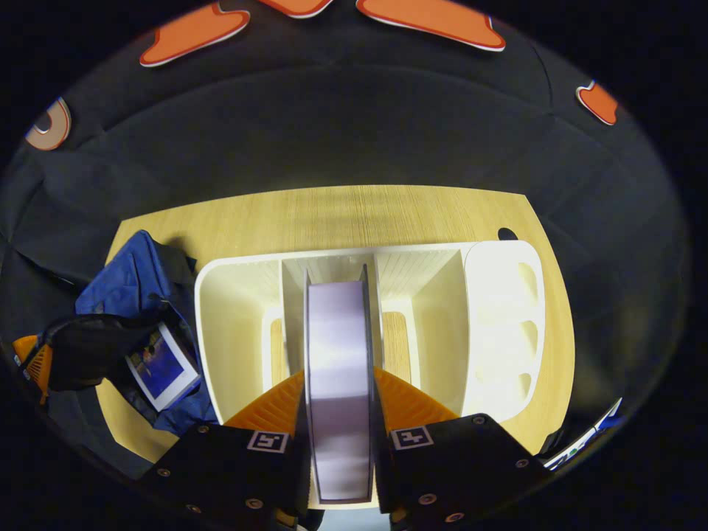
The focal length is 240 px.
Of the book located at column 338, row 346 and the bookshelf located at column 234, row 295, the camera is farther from the bookshelf.
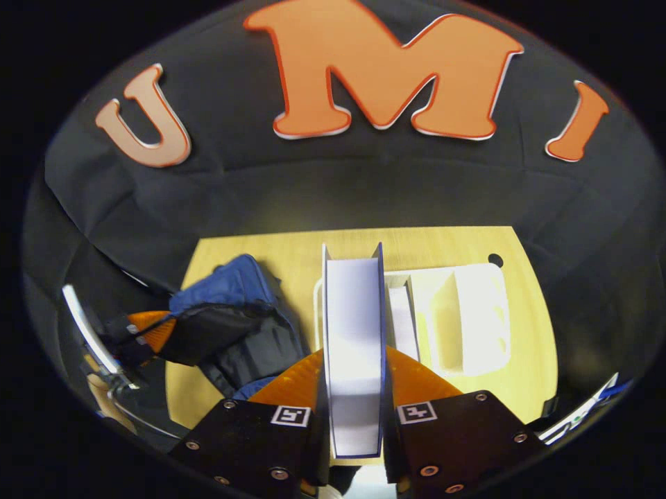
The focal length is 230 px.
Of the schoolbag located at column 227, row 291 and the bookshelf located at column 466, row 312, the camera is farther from the schoolbag.
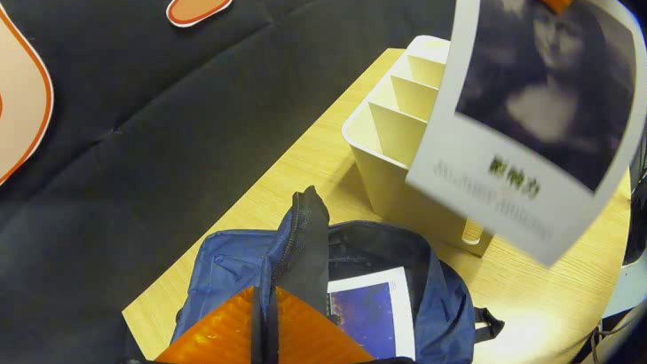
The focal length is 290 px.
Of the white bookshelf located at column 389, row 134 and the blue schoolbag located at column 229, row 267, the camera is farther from the white bookshelf.
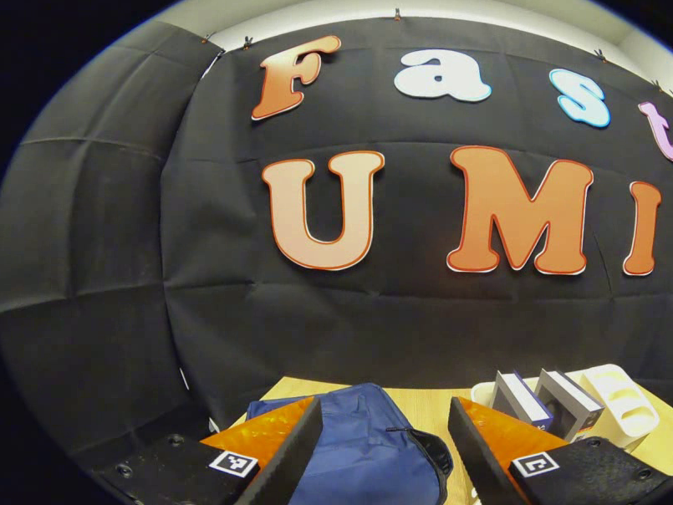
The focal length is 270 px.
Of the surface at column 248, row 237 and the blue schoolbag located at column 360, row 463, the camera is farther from the surface at column 248, row 237.
